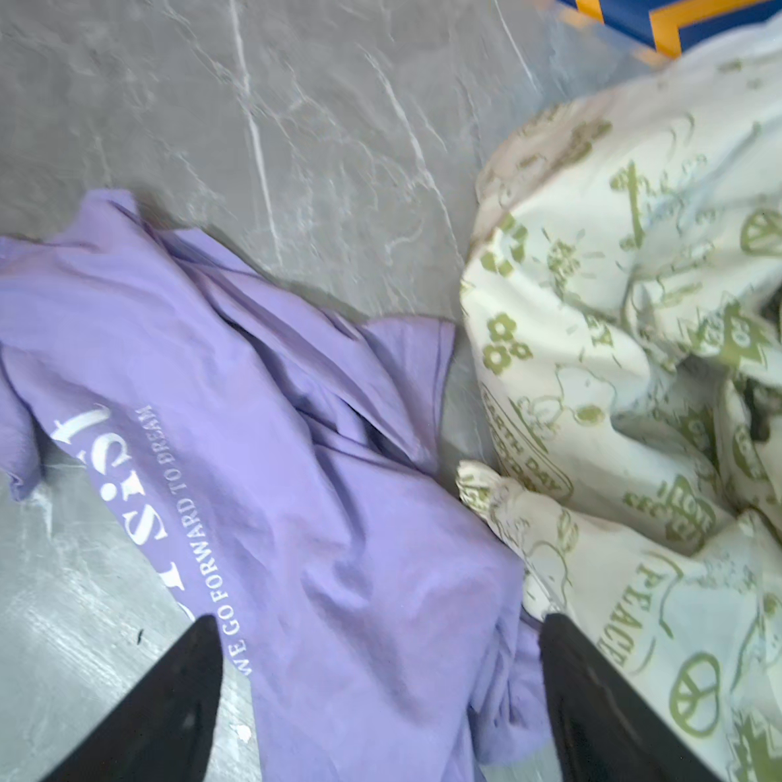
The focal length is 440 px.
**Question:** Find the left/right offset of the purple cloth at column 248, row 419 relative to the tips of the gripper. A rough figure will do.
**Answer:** 8 centimetres to the left, more or less.

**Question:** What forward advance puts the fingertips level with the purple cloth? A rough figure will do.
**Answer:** The purple cloth: 18 centimetres.

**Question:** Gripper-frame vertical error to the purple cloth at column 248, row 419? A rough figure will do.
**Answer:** It's 6 centimetres down.

